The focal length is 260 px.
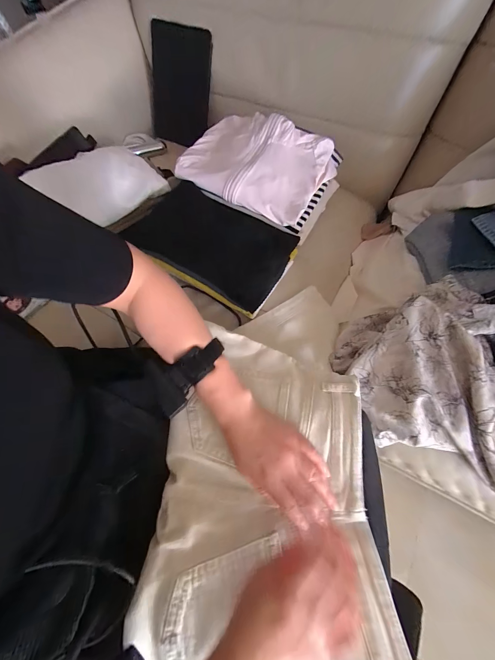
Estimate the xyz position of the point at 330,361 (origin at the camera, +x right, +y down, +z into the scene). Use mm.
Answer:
(150, 56, 463)

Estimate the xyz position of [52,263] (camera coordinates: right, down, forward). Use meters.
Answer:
(-0.177, -0.061, 0.234)

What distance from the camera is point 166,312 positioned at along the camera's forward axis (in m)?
0.29

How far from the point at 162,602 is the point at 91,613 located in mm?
78

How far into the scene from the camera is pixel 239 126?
0.56m

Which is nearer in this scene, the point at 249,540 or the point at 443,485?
the point at 249,540

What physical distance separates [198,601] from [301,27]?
1069 mm

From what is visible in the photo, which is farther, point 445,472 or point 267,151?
point 267,151

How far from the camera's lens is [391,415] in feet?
1.30

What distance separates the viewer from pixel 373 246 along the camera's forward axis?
24.60 inches

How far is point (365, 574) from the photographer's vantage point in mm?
264

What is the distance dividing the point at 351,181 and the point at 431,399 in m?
0.63

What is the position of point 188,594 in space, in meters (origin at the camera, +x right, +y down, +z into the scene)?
(-0.061, 0.273, 0.266)

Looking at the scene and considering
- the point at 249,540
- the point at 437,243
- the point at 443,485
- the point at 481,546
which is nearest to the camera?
the point at 249,540

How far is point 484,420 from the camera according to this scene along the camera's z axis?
0.34 metres

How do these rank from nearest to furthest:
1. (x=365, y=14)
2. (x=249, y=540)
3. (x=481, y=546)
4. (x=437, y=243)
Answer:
(x=249, y=540)
(x=437, y=243)
(x=365, y=14)
(x=481, y=546)

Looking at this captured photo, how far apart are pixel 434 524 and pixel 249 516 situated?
0.86 metres

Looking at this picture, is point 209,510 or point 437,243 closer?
point 209,510

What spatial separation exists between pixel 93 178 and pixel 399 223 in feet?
2.28

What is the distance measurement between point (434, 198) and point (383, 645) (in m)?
0.74

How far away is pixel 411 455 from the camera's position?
1.388ft

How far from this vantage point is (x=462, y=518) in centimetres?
81.2

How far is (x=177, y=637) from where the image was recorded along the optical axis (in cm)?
25.5
